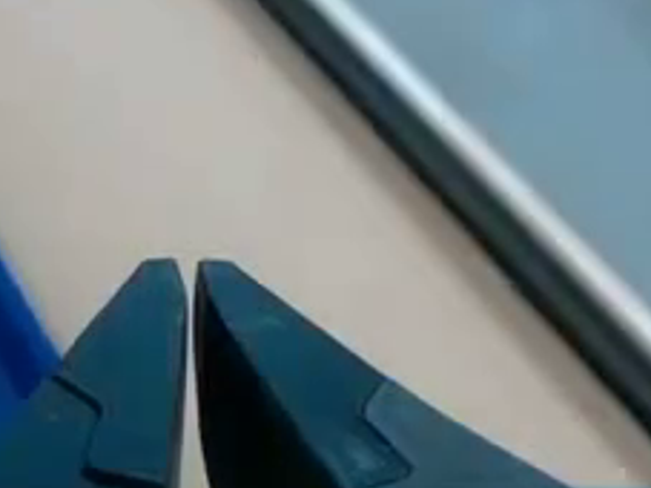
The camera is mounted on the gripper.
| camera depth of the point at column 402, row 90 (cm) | 50.1 |
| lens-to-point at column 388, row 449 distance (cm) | 6.7 |
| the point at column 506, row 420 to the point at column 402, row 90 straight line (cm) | 17.2 |
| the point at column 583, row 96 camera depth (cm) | 182.1 |
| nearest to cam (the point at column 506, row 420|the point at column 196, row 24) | point at column 506, row 420 |
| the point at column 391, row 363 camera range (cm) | 44.8 |
